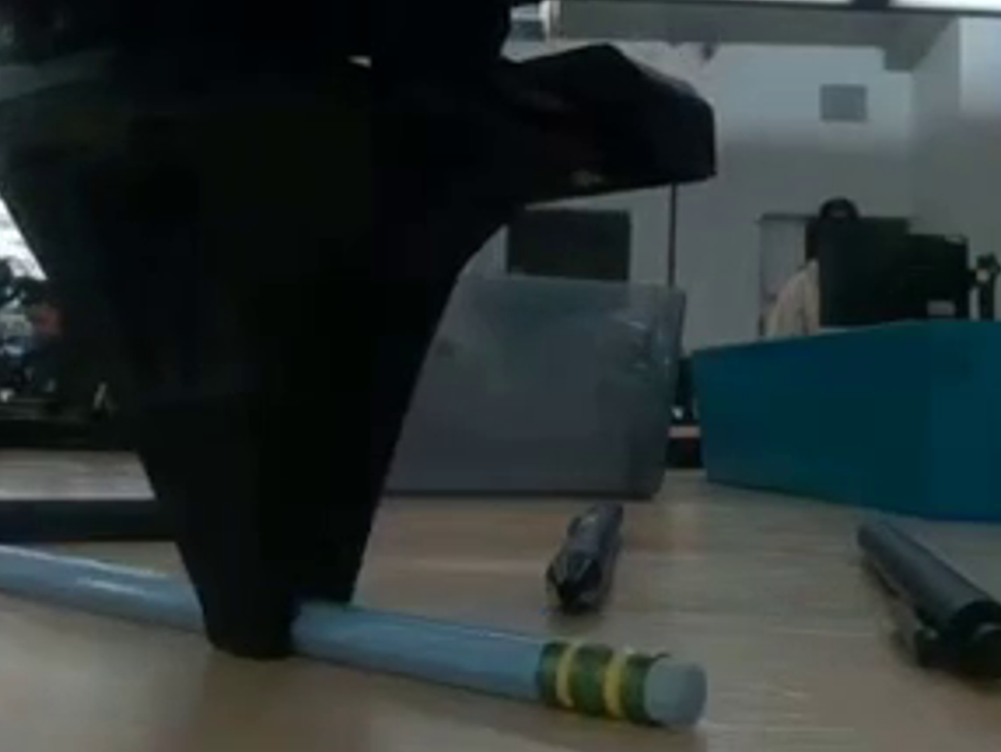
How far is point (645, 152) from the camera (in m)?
0.21
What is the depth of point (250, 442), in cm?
14.9
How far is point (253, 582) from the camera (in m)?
0.15
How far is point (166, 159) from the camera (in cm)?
15.1
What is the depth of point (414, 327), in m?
0.17
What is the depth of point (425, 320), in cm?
17.2
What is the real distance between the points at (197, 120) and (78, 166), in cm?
3.1
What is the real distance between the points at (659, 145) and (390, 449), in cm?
7.5
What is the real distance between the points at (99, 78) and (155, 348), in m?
0.04
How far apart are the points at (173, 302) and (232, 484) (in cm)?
2.6
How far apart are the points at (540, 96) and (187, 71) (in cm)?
8.6
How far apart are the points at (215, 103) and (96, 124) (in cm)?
1.8
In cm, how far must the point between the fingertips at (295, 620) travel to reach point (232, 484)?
2.3
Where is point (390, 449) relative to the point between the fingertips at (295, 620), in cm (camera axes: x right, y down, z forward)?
1.2, -2.3, 0.7
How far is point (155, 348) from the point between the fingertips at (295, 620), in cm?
4.3
